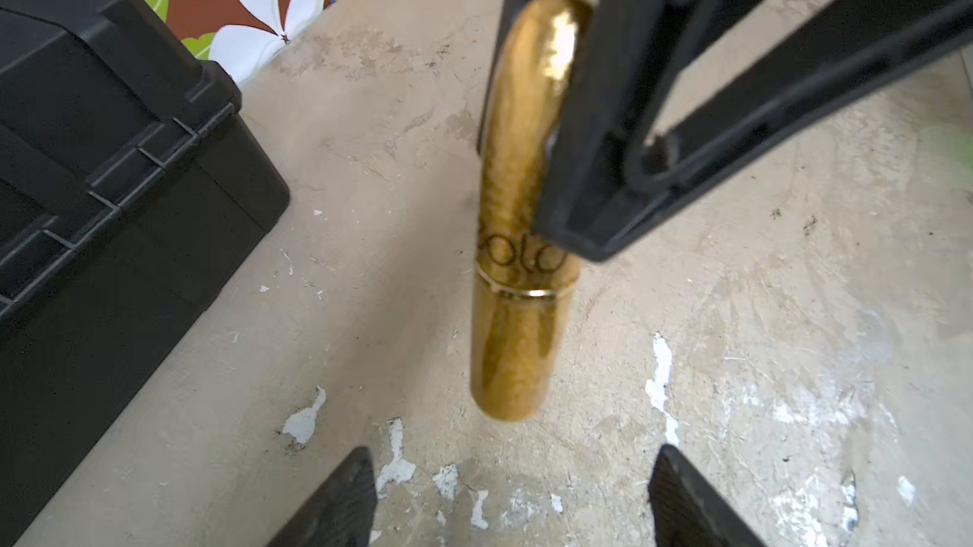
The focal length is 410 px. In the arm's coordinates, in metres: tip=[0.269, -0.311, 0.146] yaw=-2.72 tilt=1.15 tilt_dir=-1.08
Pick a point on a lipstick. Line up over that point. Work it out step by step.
Lipstick: pixel (517, 335)
Where the gripper would land: (564, 532)
Gap right in the picture ≈ 0.007 m, after correcting for the viewing angle (in raw pixels, the point is left of the landing spot)
Gap up in the picture ≈ 0.012 m
Picture right, in the arm's axes = (cos(yaw), sin(yaw)) = (cos(-2.72), sin(-2.72)) = (-0.912, -0.409)
Picture up, in the arm's axes = (-sin(yaw), cos(yaw)) = (0.409, -0.912)
Move = gap right × picture right + gap up × picture up = 0.007 × (-0.912, -0.409) + 0.012 × (0.409, -0.912) = (-0.001, -0.014) m
New position = tip + move = (0.269, -0.311) + (-0.001, -0.014) = (0.268, -0.325) m
Length of the move = √((-0.001)² + (-0.014)²) = 0.014 m
Lined up before the move (within 0.02 m)? 0.014 < 0.02, so yes
